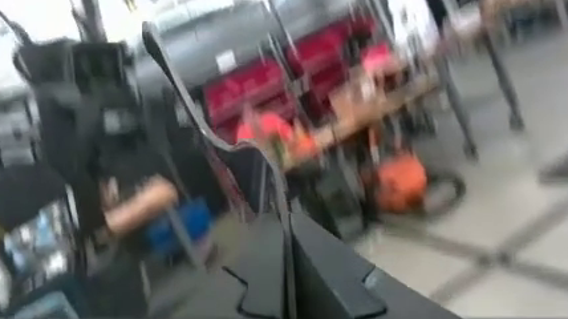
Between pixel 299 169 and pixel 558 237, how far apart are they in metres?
1.707

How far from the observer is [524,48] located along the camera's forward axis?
5.771 metres

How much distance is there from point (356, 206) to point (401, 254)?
0.608m

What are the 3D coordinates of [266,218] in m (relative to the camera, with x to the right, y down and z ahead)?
(-0.005, 0.014, 0.102)

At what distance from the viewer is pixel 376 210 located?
3446mm

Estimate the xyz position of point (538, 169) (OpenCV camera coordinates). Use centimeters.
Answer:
(172.5, 6.8, 311.5)

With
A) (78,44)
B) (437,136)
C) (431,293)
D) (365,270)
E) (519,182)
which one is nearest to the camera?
(365,270)

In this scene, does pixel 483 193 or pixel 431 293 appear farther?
pixel 483 193

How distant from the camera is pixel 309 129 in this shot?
3615 millimetres

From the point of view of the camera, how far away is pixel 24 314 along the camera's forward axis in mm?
2396

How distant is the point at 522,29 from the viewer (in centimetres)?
572.9

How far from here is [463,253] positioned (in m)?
2.575

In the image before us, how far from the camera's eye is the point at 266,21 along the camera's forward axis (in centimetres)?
481.1

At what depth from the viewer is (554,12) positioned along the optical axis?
5.482 m

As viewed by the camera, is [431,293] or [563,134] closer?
[431,293]

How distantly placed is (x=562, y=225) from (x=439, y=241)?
645 mm

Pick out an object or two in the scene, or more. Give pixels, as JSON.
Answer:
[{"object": "black fork", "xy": [246, 160]}]

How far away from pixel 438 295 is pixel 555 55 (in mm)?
4485
